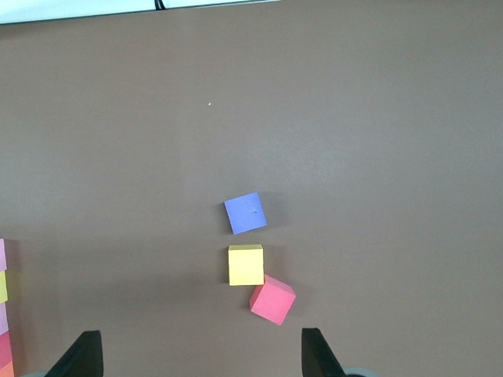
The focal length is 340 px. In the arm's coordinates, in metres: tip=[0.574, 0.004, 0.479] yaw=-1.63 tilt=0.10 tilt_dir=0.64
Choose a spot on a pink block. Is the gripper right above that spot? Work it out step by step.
Pink block: pixel (272, 298)
Spot straight below the gripper: (233, 234)
Error right in the image ≈ 0.067 m
Error up in the image ≈ -0.109 m
Image right, in the arm's axes = (cos(yaw), sin(yaw)) = (cos(-1.63), sin(-1.63)) = (-0.059, -0.998)
Image up, in the arm's axes = (-sin(yaw), cos(yaw)) = (0.998, -0.059)
Move = error right × image right + error up × image up = 0.067 × (-0.059, -0.998) + (-0.109) × (0.998, -0.059) = (-0.113, -0.060) m
Goal = tip + move = (0.574, 0.004) + (-0.113, -0.060) = (0.461, -0.056) m
Distance to move = √((-0.113)² + (-0.060)²) = 0.128 m
Lined up (within 0.02 m)? 0.128 ≥ 0.02, so no
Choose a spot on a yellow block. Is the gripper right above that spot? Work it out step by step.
Yellow block: pixel (244, 258)
Spot straight below the gripper: (233, 234)
Error right in the image ≈ 0.020 m
Error up in the image ≈ -0.037 m
Image right, in the arm's axes = (cos(yaw), sin(yaw)) = (cos(-1.63), sin(-1.63)) = (-0.059, -0.998)
Image up, in the arm's axes = (-sin(yaw), cos(yaw)) = (0.998, -0.059)
Move = error right × image right + error up × image up = 0.020 × (-0.059, -0.998) + (-0.037) × (0.998, -0.059) = (-0.038, -0.018) m
Goal = tip + move = (0.574, 0.004) + (-0.038, -0.018) = (0.536, -0.014) m
Distance to move = √((-0.038)² + (-0.018)²) = 0.042 m
Lined up (within 0.02 m)? 0.042 ≥ 0.02, so no
